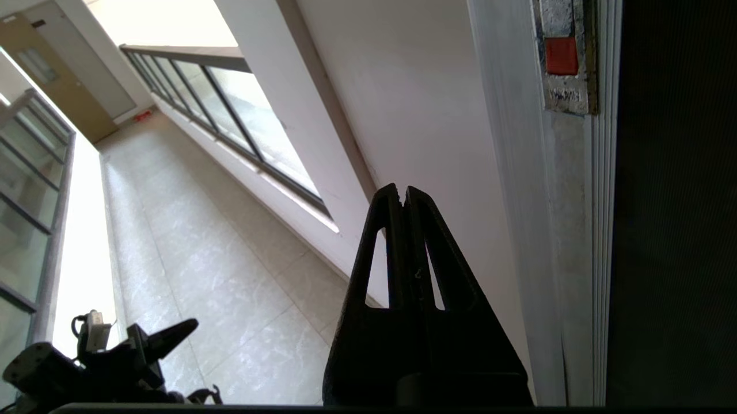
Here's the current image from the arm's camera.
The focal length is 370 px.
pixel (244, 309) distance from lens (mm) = 2237
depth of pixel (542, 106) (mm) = 175
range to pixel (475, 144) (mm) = 605
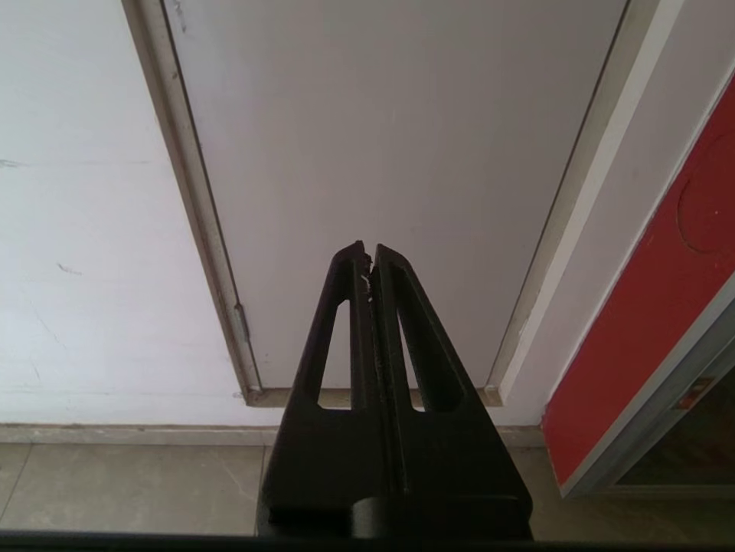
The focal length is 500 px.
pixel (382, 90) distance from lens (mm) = 641
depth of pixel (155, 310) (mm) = 877
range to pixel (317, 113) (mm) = 659
